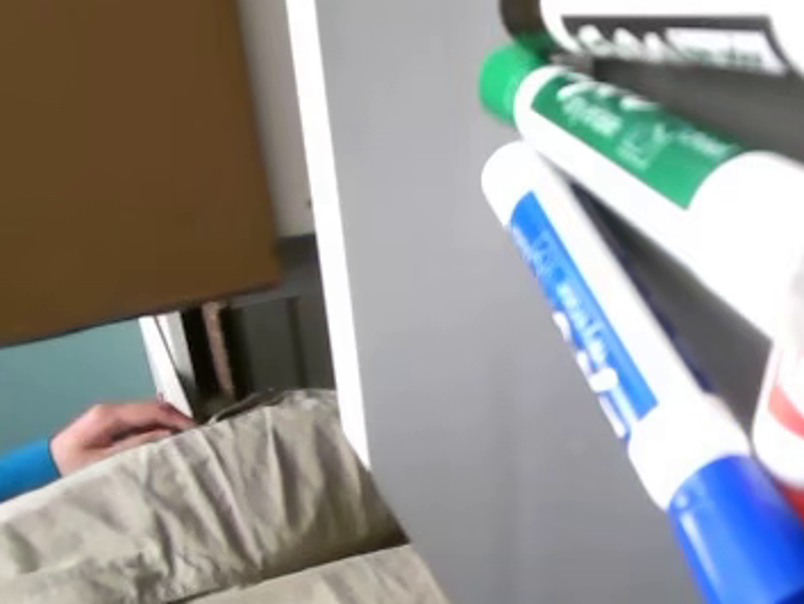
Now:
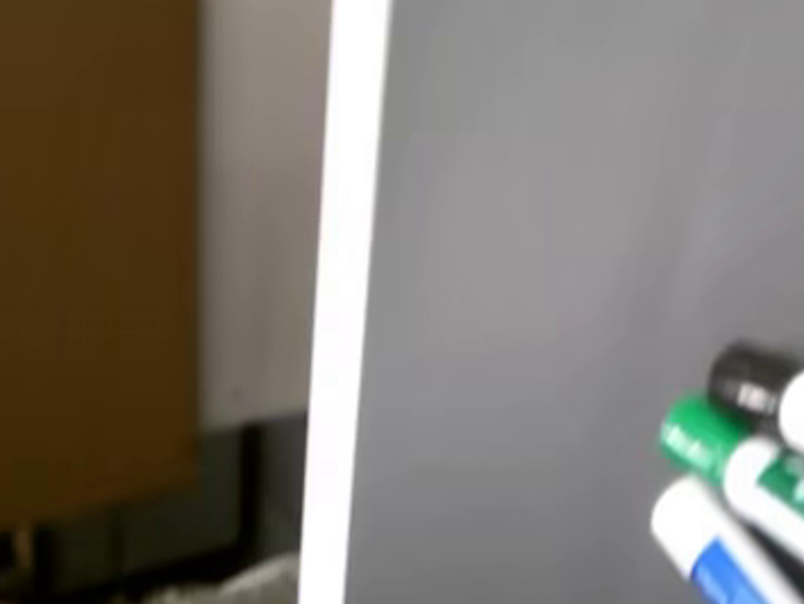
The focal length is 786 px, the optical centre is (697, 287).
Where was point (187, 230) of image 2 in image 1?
[234, 28]
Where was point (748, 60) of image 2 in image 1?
out of view
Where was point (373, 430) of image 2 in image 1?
[354, 183]
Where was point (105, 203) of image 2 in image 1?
[149, 0]
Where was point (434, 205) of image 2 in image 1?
out of view
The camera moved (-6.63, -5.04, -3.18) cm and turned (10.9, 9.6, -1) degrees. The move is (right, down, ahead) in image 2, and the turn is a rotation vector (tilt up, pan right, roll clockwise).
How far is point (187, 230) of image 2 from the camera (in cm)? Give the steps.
Same point in image 1: (234, 28)
Lens distortion: small
With the camera's turn undone = (234, 28) rotated by (-10.9, -9.6, 1) degrees = (68, 155)
Disparity in x = 68 - 187 = -119 px
Pixels from centre = 68 - 697 = -629 px
Depth = (focal length * move right - pixels from centre * move ahead) / disparity = (786 * (-6.63) - (-629) * (-3.18)) / (-119) = (-5211.18 - 2000.22) / (-119) = -7211.4 / (-119) = 60.6 cm
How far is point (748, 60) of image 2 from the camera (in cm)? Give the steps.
Same point in image 1: out of view, so can't triangulate
Depth ~ 18.9 cm
